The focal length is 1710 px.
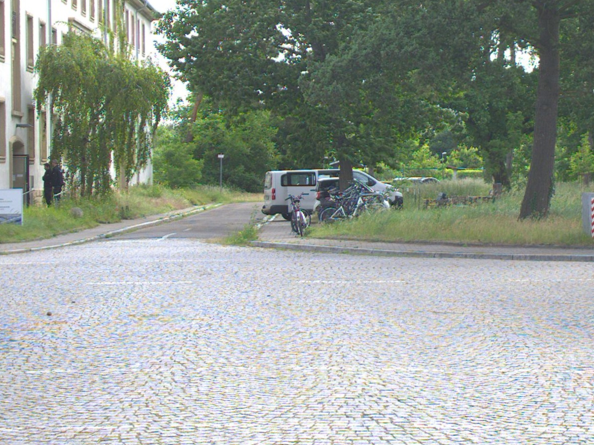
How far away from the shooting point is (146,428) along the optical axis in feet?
34.1

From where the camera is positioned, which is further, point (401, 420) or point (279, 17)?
point (279, 17)

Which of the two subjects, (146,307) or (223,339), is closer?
(223,339)

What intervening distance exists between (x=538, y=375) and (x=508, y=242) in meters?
21.9

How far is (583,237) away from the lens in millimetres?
33908

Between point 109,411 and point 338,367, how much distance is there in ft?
9.52

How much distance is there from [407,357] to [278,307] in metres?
5.39

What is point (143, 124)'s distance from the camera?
6486 cm

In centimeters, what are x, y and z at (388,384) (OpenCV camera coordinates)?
(67, 118, 1250)

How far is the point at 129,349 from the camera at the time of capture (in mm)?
15030

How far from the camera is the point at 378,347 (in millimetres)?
14967

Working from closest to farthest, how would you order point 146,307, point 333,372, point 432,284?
point 333,372
point 146,307
point 432,284

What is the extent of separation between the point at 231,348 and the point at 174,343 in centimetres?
84

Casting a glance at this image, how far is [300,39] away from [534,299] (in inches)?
1266

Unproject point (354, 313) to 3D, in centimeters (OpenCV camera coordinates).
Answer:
(64, 100, 1889)

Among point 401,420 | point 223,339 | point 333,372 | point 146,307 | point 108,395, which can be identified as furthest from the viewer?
point 146,307

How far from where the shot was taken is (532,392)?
12122 millimetres

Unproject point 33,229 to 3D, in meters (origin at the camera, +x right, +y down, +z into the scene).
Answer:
(-6.67, 0.18, 43.52)

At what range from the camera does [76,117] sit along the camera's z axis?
6461 cm

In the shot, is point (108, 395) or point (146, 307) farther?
point (146, 307)

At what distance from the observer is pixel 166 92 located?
6420 centimetres

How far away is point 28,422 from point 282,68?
141 feet

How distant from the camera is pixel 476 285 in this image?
929 inches
